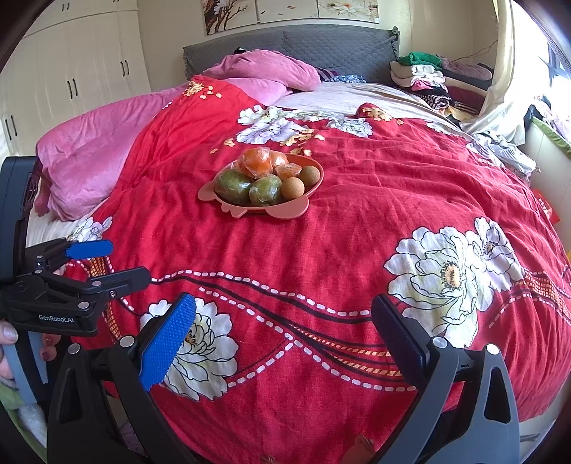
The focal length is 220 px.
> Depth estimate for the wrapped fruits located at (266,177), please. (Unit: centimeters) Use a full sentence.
The camera sees the wrapped fruits located at (266,177) at a depth of 25.3 cm.
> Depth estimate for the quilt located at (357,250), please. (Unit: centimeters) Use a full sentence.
The camera sees the quilt located at (357,250) at a depth of 19.1 cm.
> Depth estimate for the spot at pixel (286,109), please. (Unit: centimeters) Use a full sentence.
The camera sees the spot at pixel (286,109) at a depth of 58.2 cm.
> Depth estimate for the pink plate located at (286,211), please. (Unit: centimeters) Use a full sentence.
The camera sees the pink plate located at (286,211) at a depth of 22.8 cm.
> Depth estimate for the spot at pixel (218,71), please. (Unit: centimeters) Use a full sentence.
The camera sees the spot at pixel (218,71) at a depth of 78.6 cm.
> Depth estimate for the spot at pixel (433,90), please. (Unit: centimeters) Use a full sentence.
The camera sees the spot at pixel (433,90) at a depth of 103.3 cm.
